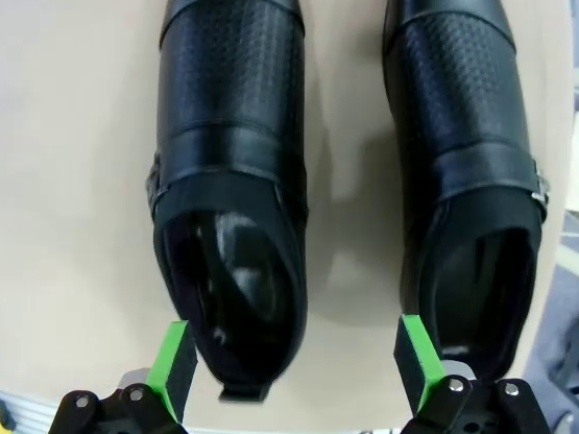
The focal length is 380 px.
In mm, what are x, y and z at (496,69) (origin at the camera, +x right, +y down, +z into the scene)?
(107, -77, 167)

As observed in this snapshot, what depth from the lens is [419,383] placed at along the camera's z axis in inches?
4.02

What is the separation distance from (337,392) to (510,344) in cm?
16.5

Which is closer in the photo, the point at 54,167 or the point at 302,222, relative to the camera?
the point at 302,222

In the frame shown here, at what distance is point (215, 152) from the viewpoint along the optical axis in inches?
6.11

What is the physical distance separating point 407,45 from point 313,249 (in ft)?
0.479

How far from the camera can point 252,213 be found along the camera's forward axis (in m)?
0.149

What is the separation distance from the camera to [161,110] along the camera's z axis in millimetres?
181

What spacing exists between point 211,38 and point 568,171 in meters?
0.264

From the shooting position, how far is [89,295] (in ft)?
0.924

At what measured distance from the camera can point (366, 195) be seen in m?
0.247

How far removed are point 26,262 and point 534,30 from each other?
44.1 cm

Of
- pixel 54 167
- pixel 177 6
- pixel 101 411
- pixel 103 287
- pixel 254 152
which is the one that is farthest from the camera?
pixel 103 287

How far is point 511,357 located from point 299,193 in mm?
151

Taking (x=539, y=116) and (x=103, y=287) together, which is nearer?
(x=539, y=116)

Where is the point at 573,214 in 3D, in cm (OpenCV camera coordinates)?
(87.0, -0.9, 93.7)

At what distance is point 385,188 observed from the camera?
0.802 ft

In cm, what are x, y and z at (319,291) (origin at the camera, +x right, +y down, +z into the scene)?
(2.2, 5.4, 27.0)

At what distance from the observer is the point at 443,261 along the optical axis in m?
0.156

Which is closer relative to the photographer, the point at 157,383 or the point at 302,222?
the point at 157,383

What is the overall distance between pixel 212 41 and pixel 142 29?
0.085 meters

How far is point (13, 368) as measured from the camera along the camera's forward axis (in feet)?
1.055

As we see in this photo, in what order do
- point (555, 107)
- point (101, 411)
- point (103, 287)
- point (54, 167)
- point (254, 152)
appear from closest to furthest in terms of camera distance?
1. point (101, 411)
2. point (254, 152)
3. point (555, 107)
4. point (54, 167)
5. point (103, 287)
